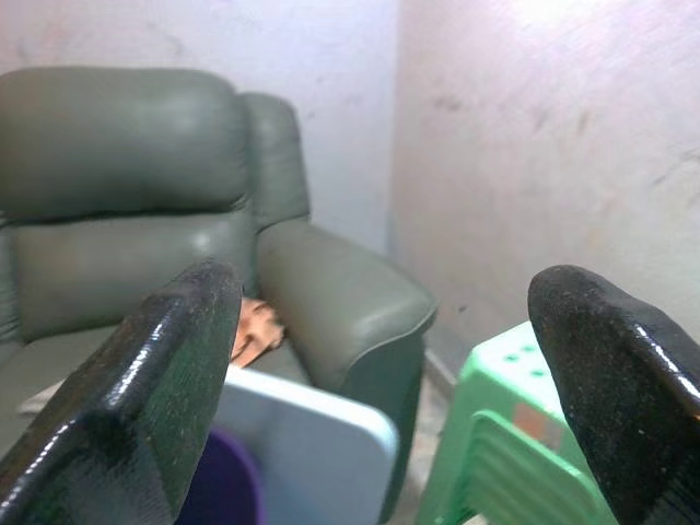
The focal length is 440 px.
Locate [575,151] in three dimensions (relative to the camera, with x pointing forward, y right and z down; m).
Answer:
(0.836, 0.430, -0.199)

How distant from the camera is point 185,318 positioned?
0.231ft

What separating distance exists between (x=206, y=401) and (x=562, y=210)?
92.1 cm

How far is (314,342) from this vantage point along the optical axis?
80.9 centimetres

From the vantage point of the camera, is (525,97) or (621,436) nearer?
(621,436)

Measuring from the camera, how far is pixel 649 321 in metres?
0.069

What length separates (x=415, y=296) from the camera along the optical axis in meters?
0.814

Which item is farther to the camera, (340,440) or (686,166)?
(686,166)

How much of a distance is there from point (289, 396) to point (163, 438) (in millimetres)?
402

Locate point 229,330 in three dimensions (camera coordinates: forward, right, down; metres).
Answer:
(0.091, -0.025, 0.015)

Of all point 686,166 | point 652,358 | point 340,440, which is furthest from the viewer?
point 686,166

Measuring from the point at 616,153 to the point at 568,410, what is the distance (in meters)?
0.822

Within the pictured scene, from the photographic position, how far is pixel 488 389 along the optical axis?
58.0 cm

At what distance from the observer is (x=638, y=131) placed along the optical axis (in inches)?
28.42

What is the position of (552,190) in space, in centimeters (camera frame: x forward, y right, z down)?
(89.2, 41.2, -13.2)

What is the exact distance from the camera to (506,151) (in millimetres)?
1002

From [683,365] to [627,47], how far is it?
856mm

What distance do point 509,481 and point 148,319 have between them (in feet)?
2.044

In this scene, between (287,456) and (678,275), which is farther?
(678,275)

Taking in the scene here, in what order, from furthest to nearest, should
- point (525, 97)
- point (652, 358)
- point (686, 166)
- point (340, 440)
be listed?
point (525, 97)
point (686, 166)
point (340, 440)
point (652, 358)

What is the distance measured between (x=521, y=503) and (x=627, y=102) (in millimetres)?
642

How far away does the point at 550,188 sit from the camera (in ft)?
2.943

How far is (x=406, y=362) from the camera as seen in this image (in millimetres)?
810
